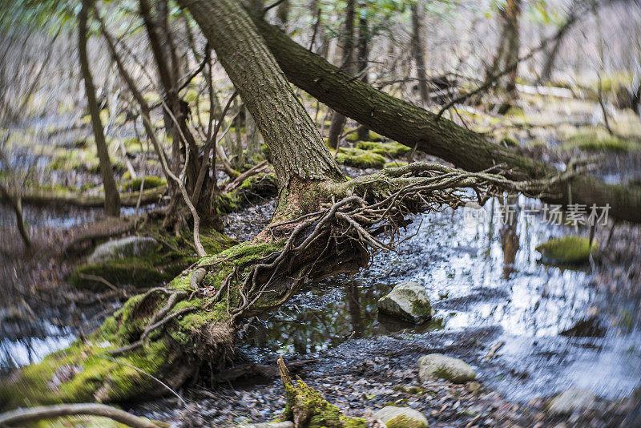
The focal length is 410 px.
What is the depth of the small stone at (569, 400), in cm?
310.5
